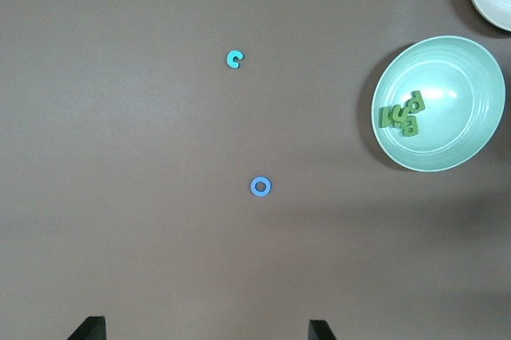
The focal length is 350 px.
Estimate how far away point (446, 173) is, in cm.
56.3
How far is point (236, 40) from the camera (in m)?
0.523
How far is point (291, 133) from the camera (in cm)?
55.4
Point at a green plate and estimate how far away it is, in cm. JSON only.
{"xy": [456, 75], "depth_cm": 52.1}
